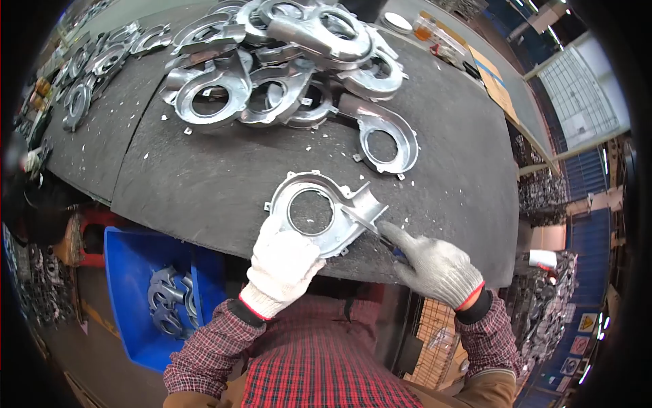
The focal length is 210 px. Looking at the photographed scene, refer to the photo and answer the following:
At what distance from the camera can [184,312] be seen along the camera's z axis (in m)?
0.662

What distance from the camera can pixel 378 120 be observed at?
0.447m

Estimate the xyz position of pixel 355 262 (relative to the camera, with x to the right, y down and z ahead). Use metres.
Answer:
(0.066, 0.111, 0.385)

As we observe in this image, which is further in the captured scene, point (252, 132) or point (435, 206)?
point (435, 206)

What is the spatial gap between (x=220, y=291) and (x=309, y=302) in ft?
0.967

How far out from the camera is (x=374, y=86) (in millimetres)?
349

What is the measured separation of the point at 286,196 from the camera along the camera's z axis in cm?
37.9

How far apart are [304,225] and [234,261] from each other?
0.332 metres

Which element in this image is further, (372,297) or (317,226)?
(372,297)

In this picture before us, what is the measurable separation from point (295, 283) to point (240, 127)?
0.313m

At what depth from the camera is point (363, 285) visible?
563mm

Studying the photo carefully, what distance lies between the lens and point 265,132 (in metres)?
0.393

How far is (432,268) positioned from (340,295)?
33.1 cm

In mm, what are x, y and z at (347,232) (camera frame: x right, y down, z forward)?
(49, 52, 391)

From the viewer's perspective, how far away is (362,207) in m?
0.404

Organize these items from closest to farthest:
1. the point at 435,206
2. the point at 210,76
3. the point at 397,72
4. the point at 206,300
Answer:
the point at 210,76
the point at 397,72
the point at 435,206
the point at 206,300

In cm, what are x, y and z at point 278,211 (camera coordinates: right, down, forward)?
(-7.5, 1.3, 36.9)

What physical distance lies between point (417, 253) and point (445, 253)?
4.2cm

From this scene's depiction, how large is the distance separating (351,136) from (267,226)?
0.254 m

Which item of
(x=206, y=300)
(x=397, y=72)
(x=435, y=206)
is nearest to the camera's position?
(x=397, y=72)

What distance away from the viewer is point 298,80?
1.213ft

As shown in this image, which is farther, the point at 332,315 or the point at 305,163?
the point at 332,315

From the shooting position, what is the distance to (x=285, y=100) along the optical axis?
365 millimetres
